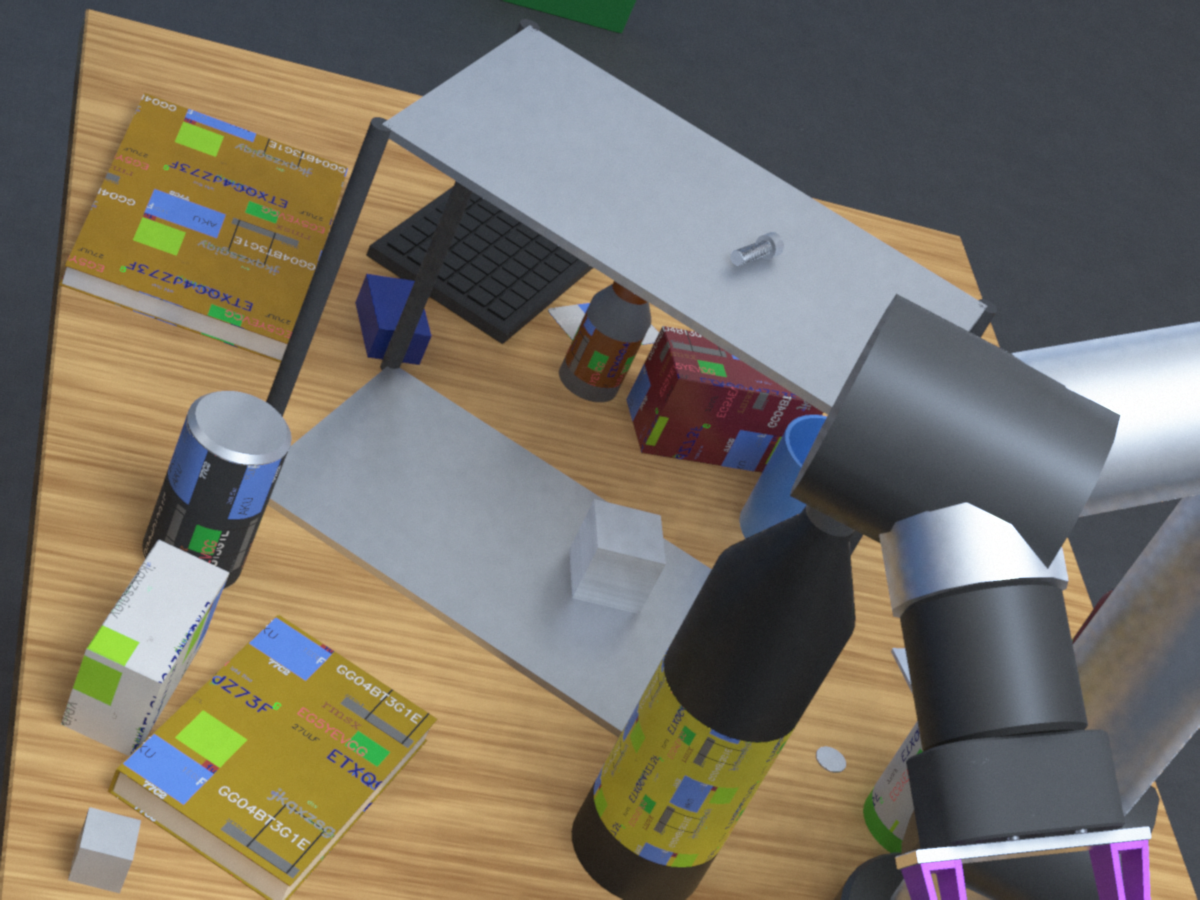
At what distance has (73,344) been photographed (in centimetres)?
169.9

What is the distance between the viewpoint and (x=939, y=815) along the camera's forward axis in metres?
1.07

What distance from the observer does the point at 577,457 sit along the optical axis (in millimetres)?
1812

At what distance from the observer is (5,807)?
138.9cm

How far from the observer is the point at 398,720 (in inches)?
59.59

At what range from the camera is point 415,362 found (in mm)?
1822

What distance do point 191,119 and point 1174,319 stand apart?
2.25 metres

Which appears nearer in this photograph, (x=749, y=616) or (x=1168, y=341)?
(x=1168, y=341)

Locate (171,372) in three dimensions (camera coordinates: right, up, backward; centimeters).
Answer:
(-30.0, 5.4, -171.5)

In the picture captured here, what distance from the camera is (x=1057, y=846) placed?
3.545 feet

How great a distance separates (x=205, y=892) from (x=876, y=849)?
1.528ft

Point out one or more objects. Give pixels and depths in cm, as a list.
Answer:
- block [385, 315]: 180.5 cm
- book [273, 759]: 145.2 cm

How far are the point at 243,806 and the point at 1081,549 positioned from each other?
2020 millimetres

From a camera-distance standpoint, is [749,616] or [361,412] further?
[361,412]

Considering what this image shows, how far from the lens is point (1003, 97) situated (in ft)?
13.70

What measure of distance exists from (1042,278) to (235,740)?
251.1 cm

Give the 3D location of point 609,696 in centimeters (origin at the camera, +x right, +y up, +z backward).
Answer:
(0.6, -16.3, -162.2)

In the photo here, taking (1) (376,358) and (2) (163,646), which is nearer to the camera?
(2) (163,646)
